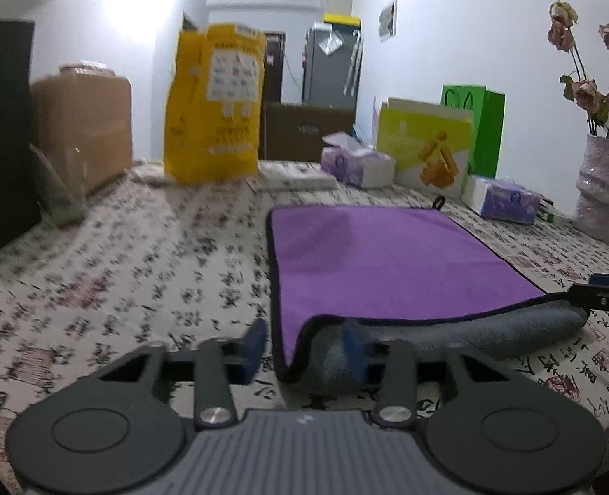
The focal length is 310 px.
Does the camera see the purple towel seen at x=390, y=259 from a shorter distance than the desk seen at x=122, y=263? Write 1 for yes and 0 for no.
Answer:
0
Measure point x=405, y=297 to the desk seen at x=122, y=263, straight line.
Answer:
26.9 cm
point x=307, y=222 vs point x=405, y=297, which is further away
Answer:
point x=307, y=222
Quick one: depth of point x=104, y=74?
Answer:
43.3 cm
What depth would a depth sensor at the camera report for point x=100, y=264?
Answer:
26.3 cm
For this image, is point x=388, y=390 less than 4 cm away from the camera? Write 1 for yes and 0 for no.
Answer:
0
Please tell me the depth of point x=331, y=120 as seen from the camera.
Answer:
125.8 cm
